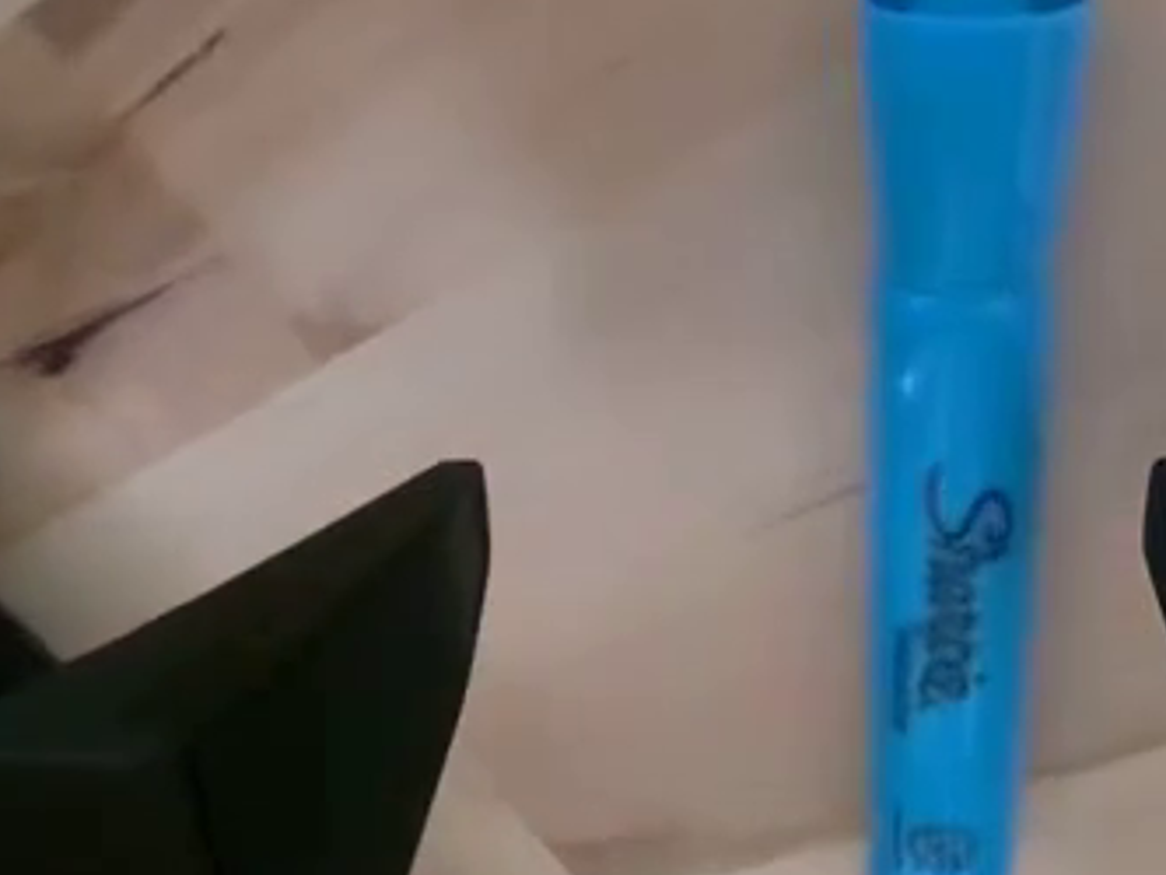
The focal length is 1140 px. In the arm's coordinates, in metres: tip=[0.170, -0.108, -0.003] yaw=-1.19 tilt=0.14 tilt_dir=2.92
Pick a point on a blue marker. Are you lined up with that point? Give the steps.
Blue marker: pixel (971, 383)
Where the gripper would land: (833, 417)
Error right in the image ≈ 0.012 m
Error up in the image ≈ 0.017 m
Image right, in the arm's axes = (cos(yaw), sin(yaw)) = (cos(-1.19), sin(-1.19)) = (0.372, -0.928)
Image up, in the arm's axes = (-sin(yaw), cos(yaw)) = (0.928, 0.372)
Move = error right × image right + error up × image up = 0.012 × (0.372, -0.928) + 0.017 × (0.928, 0.372) = (0.020, -0.005) m
Target = tip + move = (0.170, -0.108) + (0.020, -0.005) = (0.190, -0.113) m
Length of the move = √(0.020² + (-0.005)²) = 0.021 m
Lined up (within 0.02 m)? 0.021 ≥ 0.02, so no
